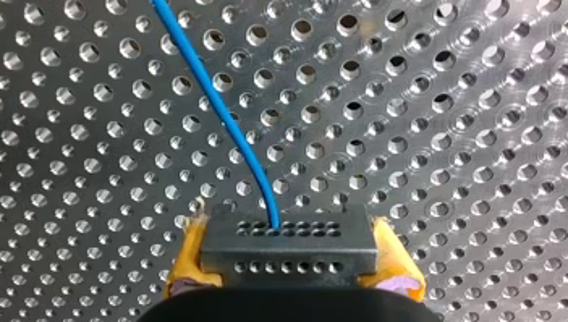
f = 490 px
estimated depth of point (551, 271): 27 centimetres
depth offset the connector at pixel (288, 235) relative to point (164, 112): -12 centimetres
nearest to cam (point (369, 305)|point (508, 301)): point (369, 305)
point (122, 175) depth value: 26 centimetres
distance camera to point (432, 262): 28 centimetres
